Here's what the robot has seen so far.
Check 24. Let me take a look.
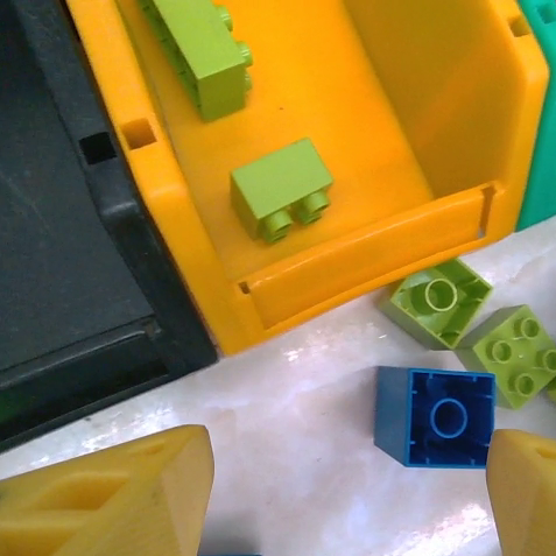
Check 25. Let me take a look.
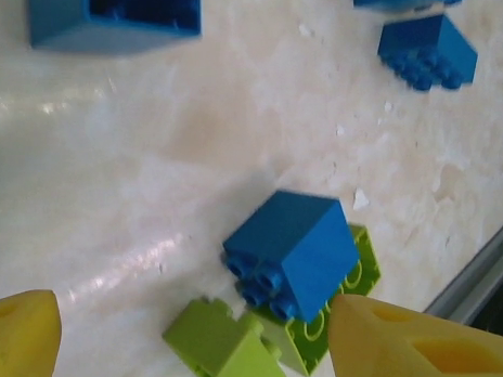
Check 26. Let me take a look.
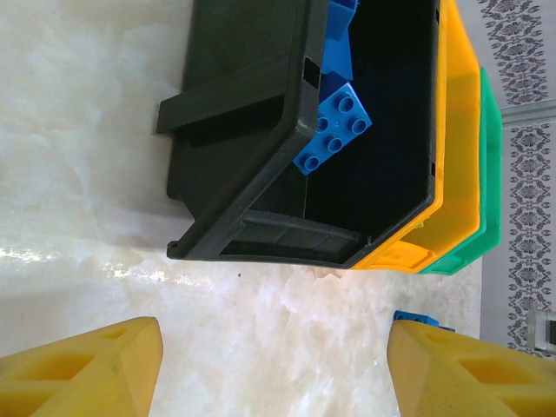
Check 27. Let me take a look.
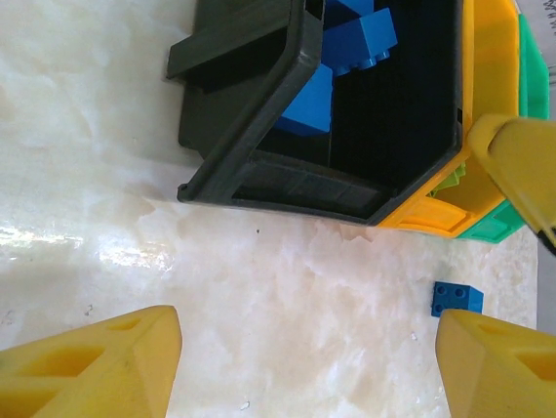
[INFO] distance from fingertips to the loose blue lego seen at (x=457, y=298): 287 millimetres
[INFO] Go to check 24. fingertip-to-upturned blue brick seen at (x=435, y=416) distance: 77 millimetres
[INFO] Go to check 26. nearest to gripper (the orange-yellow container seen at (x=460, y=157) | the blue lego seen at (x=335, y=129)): The blue lego
